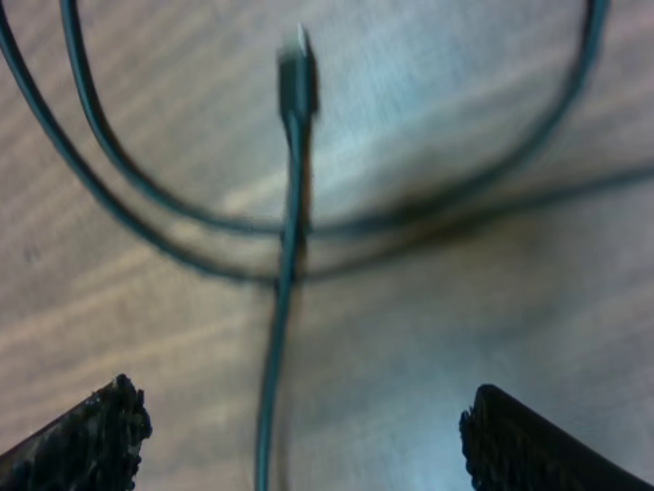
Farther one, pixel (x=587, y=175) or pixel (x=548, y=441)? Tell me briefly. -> The more distant is pixel (x=587, y=175).
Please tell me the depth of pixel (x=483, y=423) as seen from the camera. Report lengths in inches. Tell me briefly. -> Maybe 3.6 inches.
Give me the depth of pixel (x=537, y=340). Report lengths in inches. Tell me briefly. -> Pixel (x=537, y=340) sits about 5.5 inches away.
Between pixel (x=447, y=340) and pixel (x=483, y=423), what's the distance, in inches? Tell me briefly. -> I'd say 2.2 inches.
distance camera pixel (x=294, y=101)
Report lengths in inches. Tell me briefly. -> Approximately 5.3 inches.
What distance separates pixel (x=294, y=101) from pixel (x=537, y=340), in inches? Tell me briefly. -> Around 4.2 inches, point to point.
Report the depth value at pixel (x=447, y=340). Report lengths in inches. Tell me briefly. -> That's 5.7 inches.
